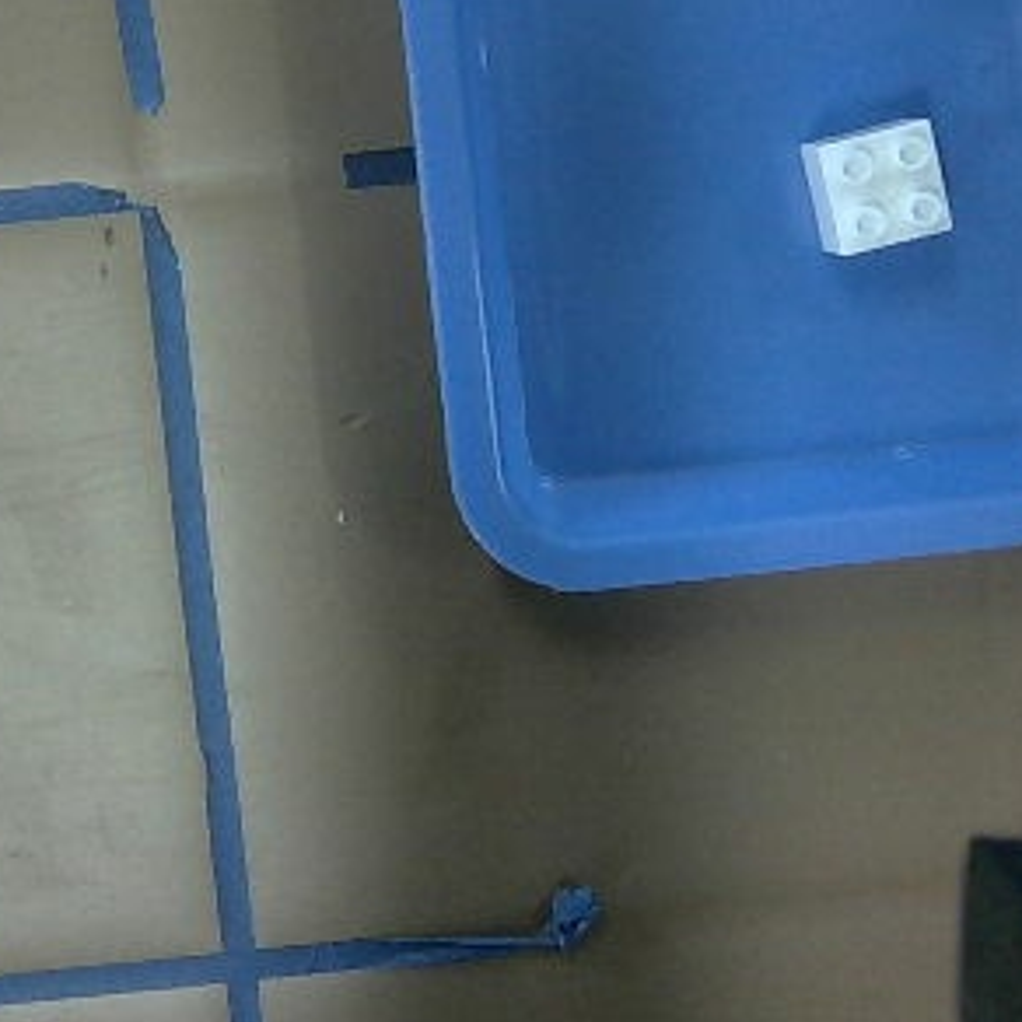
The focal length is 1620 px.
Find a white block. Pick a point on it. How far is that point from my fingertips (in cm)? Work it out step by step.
Where the fingertips would meet: at (474, 858), depth ≈ 16.0 cm
White block: at (873, 180), depth ≈ 45.7 cm
Ahead = object depth − fingertip depth = 45.7 − 16.0 = 29.7 cm
Right of the fingertips ≈ 13.5 cm
Down from the fingertips ≈ -8.4 cm
Distance = √(ahead² + right² + down²) = √(29.7² + 13.5² + (-8.4)²) = 33.7 cm
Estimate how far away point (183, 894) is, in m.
0.499
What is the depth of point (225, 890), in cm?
49.9
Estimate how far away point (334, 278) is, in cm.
48.0
